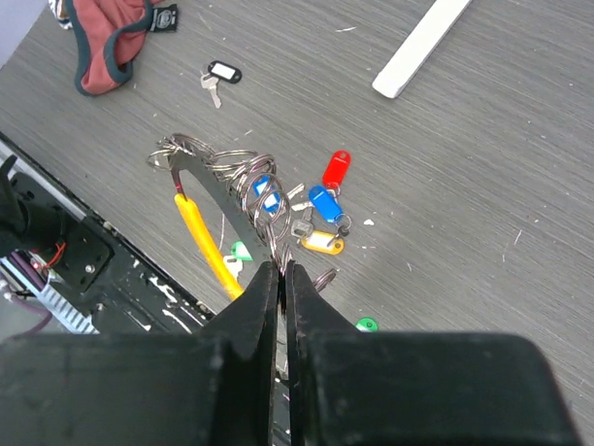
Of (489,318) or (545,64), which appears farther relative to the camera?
(545,64)

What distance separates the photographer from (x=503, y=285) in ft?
1.287

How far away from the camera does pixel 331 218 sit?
0.429 metres

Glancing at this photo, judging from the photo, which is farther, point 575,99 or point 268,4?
point 268,4

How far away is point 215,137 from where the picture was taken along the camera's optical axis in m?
0.478

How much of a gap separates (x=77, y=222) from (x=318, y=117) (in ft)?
1.114

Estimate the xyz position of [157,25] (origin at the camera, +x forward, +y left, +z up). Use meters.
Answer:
(0.516, 0.191, 0.270)

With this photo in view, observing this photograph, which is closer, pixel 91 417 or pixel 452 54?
pixel 91 417

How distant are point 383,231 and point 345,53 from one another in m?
0.221

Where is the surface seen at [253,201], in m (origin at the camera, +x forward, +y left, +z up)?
(0.143, 0.016, 0.008)

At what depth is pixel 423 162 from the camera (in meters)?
0.426

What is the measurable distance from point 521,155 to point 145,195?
442 millimetres

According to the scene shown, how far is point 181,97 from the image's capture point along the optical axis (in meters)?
0.496

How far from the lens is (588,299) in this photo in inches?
14.81

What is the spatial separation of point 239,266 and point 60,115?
1.142 feet

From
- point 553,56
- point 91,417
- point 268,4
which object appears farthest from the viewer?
point 268,4

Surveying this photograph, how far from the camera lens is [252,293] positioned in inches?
4.20

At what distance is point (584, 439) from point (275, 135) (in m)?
0.454

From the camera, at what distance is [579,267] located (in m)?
0.382

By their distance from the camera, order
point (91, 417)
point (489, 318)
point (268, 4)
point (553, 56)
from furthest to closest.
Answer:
point (268, 4) > point (553, 56) > point (489, 318) > point (91, 417)

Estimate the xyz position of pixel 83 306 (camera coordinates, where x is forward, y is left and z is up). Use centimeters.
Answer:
(47.4, 27.1, -10.6)

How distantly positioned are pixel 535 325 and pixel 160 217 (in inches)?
17.11

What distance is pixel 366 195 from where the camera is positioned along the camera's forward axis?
43.2 centimetres
